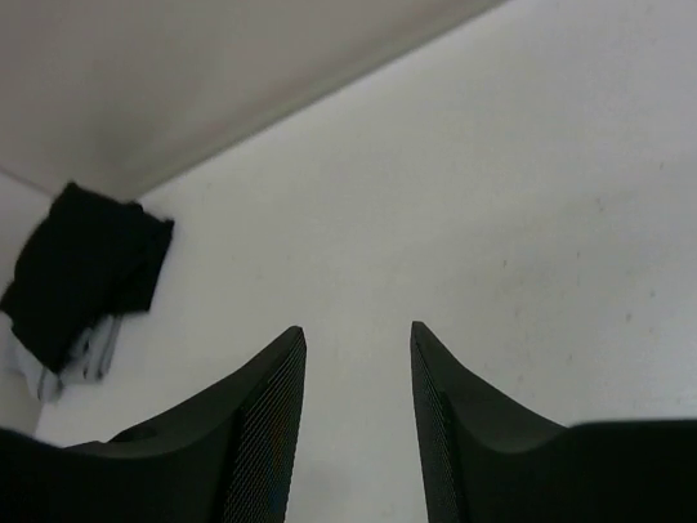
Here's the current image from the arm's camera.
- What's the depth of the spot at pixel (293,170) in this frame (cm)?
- I'd estimate 55.8 centimeters.
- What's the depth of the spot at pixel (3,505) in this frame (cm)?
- I'd estimate 3.6 centimeters.
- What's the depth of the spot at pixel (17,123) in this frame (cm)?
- I'd estimate 76.3 centimeters.
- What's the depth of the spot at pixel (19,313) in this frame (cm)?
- I'd estimate 68.1 centimeters.
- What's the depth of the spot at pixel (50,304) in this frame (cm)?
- I'd estimate 66.7 centimeters.
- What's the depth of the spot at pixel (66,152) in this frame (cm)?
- I'd estimate 82.3 centimeters.
